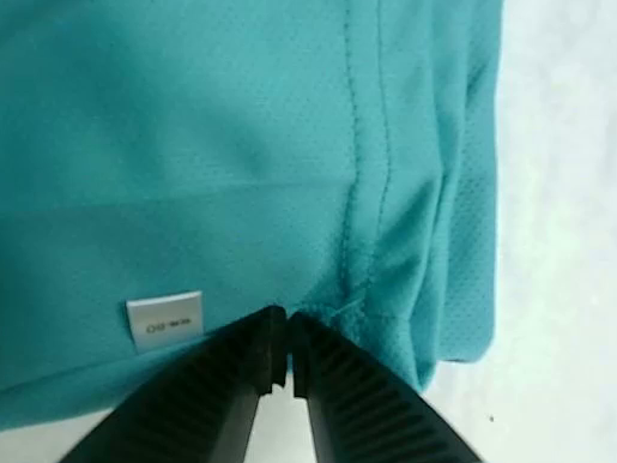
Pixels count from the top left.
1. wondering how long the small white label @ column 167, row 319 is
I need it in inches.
0.6 in.
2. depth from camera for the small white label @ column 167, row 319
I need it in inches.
4.9 in.
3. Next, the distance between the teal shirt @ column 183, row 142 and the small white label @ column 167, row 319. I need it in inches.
1.6 in.
